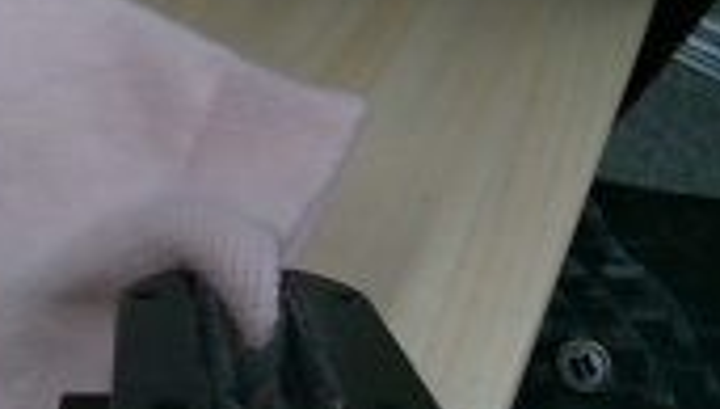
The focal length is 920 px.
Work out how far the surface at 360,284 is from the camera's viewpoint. 14.8 centimeters
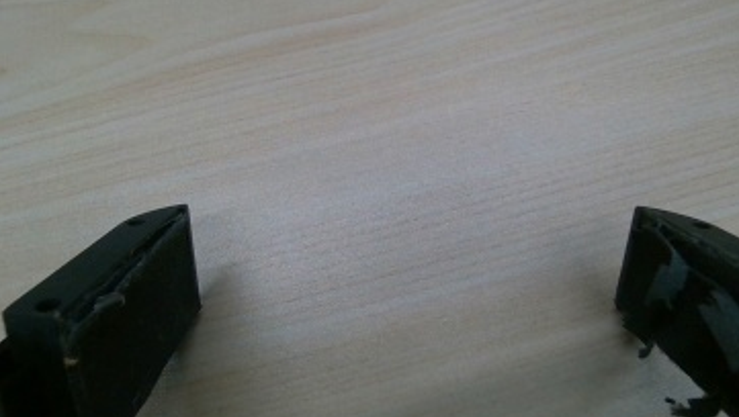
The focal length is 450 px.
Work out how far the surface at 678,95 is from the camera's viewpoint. 13.6 centimeters
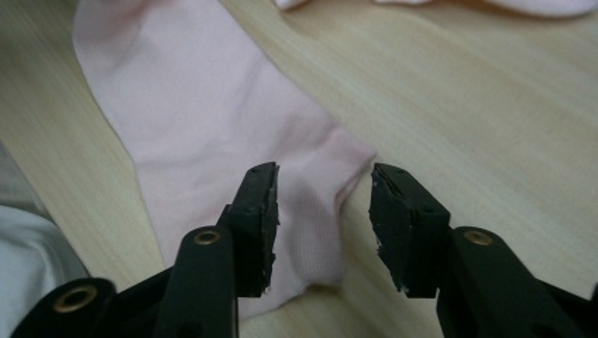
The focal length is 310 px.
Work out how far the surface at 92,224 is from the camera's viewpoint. 13.5 centimeters
